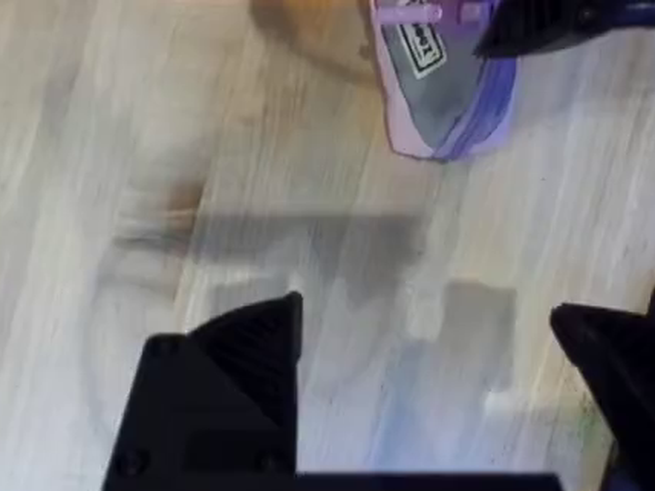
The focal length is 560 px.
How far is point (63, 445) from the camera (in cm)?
33.8
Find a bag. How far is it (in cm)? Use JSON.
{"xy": [449, 86], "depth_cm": 28.7}
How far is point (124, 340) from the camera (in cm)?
33.9
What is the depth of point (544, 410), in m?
0.35
